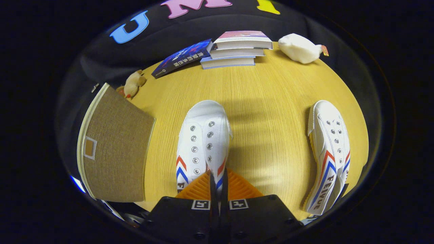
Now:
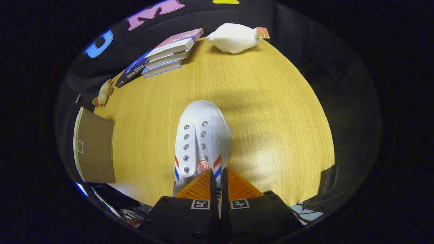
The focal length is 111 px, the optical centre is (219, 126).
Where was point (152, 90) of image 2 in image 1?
[223, 84]
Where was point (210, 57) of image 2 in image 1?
[282, 61]
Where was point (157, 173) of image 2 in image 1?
hidden
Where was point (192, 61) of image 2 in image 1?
[266, 62]
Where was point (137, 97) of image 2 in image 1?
[195, 90]
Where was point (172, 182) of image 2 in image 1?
hidden
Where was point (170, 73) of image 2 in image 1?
[244, 69]
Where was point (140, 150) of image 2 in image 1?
hidden
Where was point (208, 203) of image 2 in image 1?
on the gripper
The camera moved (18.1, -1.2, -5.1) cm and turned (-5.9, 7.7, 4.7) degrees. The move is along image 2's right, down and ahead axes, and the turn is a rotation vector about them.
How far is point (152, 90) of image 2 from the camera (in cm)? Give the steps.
Same point in image 1: (223, 84)
Lens distortion: too large to triangulate
Estimated depth ≈ 29.2 cm
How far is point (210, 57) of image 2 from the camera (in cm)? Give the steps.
Same point in image 1: (282, 61)
Lens distortion: too large to triangulate
Estimated depth ≈ 30.9 cm
